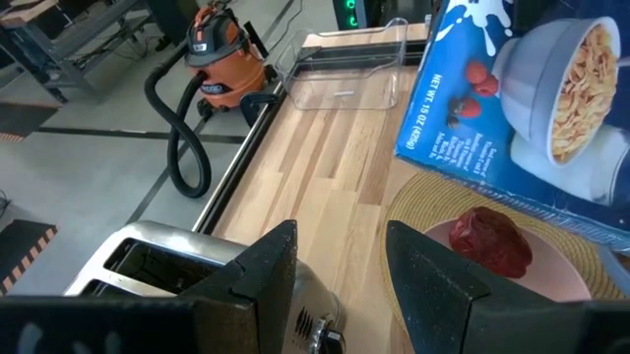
1. Is the spot at (283, 238) less than 6.9 centimetres from the camera?
nope
2. Is it the case that the red fruit near (490, 241) lies farther from the camera than the spot at (332, 190)?
nope
3. How far is the spot at (136, 186) from me, looking through this camera (cm)?
221 centimetres
